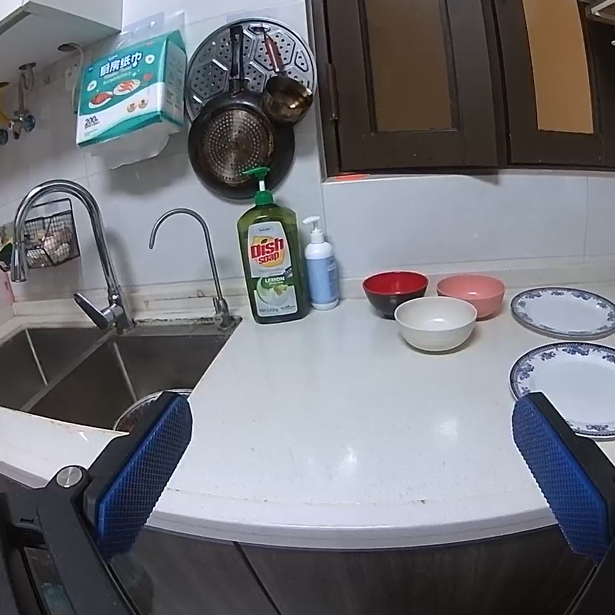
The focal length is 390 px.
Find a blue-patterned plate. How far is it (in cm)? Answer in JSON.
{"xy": [607, 395], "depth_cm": 40.8}
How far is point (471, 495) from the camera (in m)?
0.312
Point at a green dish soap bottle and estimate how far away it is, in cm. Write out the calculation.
Position in the image: (267, 229)
Endpoints: (258, 167), (283, 322)
Span in pixels = √((283 - 258)² + (322 - 167)²) = 157 px
Physical span ≈ 29.0 cm
Distance = focal length · physical span / span in pixels = 390 · 29.0 / 157 = 72.0 cm
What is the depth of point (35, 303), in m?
0.875
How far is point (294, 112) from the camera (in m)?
0.668
